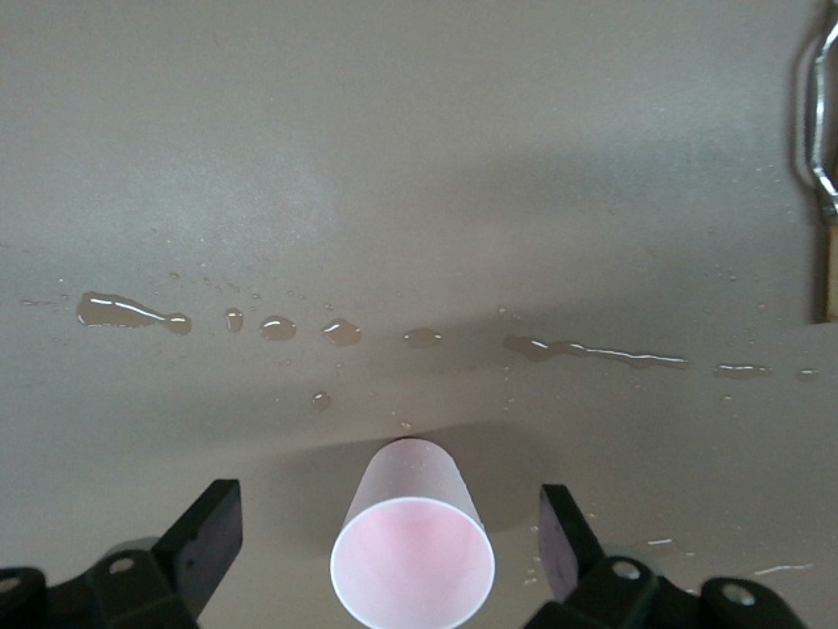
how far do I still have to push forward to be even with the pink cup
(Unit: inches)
4
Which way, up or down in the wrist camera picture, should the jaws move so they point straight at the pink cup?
down
